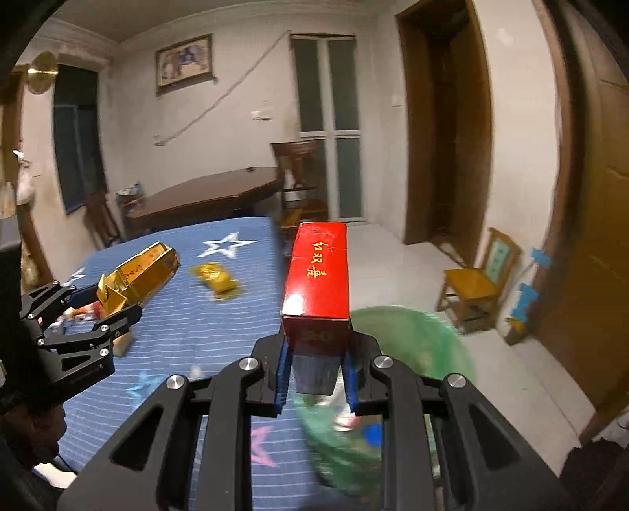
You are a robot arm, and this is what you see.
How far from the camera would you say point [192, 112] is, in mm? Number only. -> 1681
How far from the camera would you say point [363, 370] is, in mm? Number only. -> 78
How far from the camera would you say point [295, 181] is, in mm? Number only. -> 2060
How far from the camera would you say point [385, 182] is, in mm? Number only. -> 2244
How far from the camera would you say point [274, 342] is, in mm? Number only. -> 92
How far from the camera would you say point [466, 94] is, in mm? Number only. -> 1233
